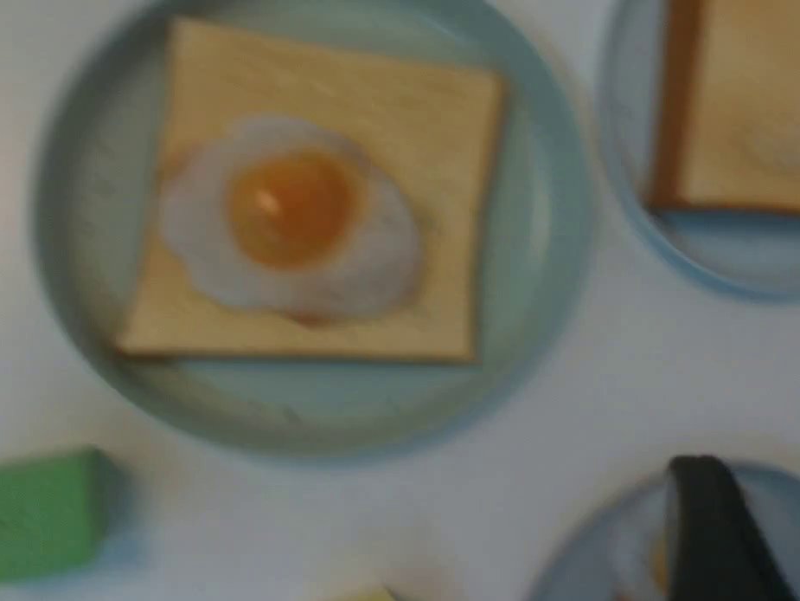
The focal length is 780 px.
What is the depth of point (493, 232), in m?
0.302
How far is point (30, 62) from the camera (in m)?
0.255
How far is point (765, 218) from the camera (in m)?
0.346
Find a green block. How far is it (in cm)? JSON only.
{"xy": [25, 505], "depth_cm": 22.3}
